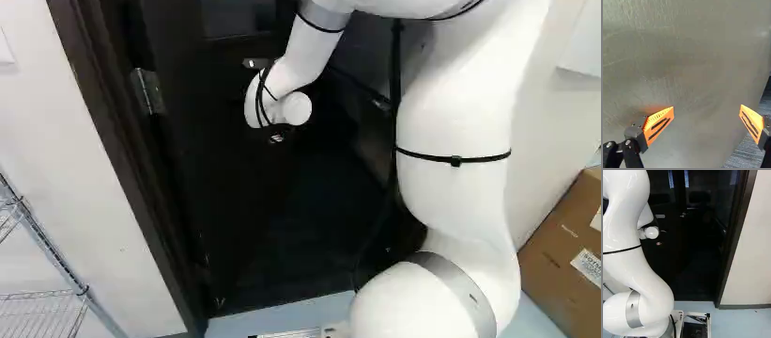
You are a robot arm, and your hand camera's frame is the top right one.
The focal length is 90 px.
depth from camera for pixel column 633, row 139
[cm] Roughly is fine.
around 11 cm
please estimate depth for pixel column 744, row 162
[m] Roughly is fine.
around 0.70 m
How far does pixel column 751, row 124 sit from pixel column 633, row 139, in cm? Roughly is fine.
around 15 cm
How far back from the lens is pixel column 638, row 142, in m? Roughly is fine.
around 0.11 m
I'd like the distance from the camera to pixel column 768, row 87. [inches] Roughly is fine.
around 50 in
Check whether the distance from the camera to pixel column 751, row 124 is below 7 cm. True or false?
false
